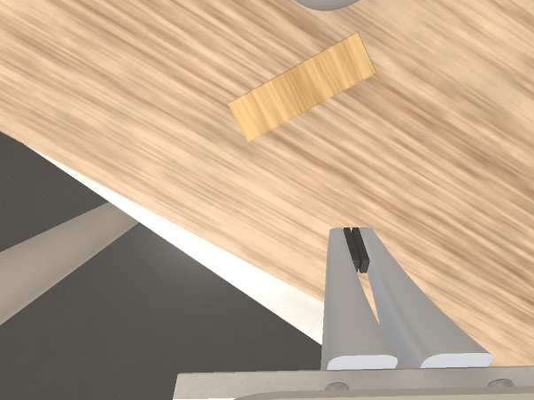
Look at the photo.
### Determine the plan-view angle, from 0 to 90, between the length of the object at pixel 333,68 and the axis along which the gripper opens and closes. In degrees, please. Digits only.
27

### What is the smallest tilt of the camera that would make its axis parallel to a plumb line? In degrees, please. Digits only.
12

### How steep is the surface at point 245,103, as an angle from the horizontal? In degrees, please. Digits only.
0

